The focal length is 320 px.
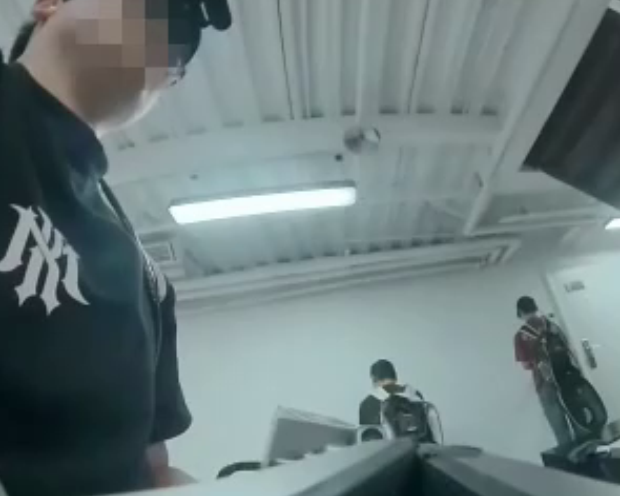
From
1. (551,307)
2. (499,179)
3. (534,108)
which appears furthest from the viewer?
(551,307)

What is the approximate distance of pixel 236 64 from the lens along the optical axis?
1644mm

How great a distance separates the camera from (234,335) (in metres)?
3.04

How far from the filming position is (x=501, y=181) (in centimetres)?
209.5

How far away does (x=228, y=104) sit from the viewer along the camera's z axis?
184.8 centimetres

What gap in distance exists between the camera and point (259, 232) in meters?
2.88

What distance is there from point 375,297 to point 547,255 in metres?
2.12

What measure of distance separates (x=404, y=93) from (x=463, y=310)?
6.837ft

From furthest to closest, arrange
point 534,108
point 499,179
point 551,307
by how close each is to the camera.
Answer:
point 551,307 > point 499,179 > point 534,108

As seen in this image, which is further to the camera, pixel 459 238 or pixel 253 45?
pixel 459 238

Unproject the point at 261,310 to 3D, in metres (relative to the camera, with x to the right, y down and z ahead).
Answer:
(-0.476, 0.588, 3.133)

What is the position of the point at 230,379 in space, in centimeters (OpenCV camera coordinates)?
(-76.2, 115.6, 282.4)

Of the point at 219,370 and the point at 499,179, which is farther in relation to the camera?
the point at 219,370

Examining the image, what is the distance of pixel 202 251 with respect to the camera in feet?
9.93

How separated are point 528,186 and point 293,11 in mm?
2057

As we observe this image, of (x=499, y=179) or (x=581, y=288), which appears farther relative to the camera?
(x=581, y=288)

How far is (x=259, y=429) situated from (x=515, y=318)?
266.9cm

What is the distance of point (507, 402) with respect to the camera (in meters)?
2.27

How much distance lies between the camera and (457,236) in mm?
2975

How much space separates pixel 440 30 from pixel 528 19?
1.659ft

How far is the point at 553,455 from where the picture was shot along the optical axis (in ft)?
2.72

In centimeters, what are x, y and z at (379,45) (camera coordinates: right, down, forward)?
(30.4, -107.3, 154.2)

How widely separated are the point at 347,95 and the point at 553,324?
2245mm
